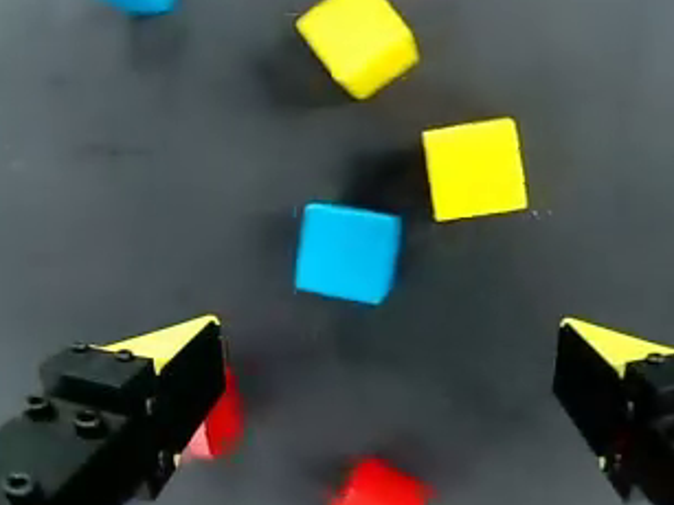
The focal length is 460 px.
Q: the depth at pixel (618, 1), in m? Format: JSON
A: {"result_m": 0.148}
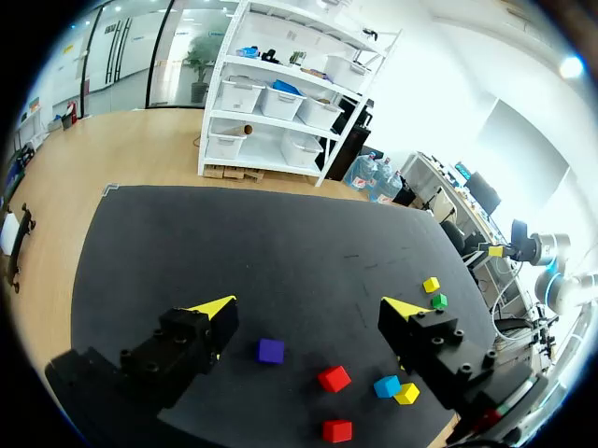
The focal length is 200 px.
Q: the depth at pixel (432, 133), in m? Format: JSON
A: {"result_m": 2.344}
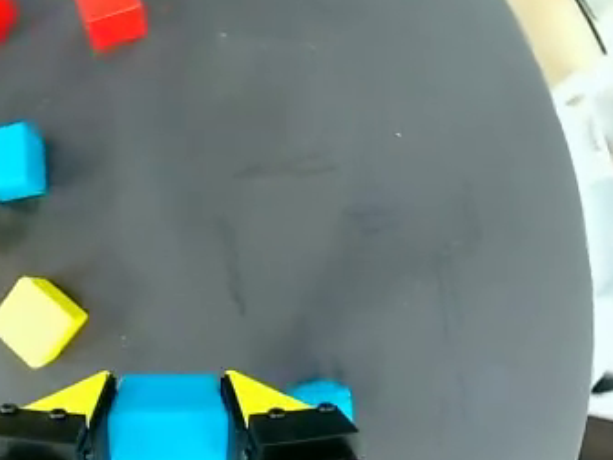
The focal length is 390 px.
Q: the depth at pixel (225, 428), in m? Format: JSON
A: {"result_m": 0.085}
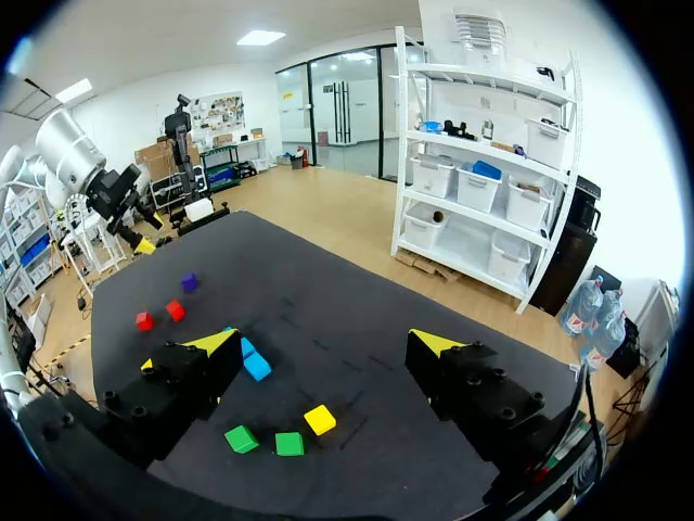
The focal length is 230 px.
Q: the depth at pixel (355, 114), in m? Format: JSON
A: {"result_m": 3.175}
